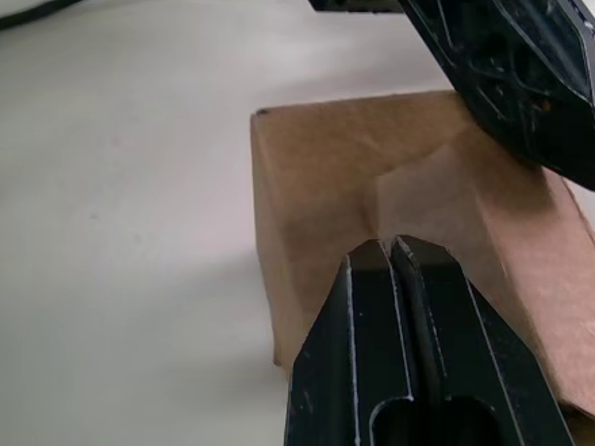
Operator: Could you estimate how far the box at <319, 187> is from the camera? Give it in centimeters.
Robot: 11.4
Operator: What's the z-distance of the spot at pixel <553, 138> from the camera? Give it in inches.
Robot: 4.0
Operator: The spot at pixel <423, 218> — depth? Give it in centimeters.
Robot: 10.7
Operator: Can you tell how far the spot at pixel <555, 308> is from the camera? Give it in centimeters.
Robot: 9.0
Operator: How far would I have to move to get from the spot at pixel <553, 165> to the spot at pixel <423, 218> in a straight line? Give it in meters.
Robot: 0.030
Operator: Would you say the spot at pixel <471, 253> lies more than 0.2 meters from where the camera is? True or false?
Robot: false
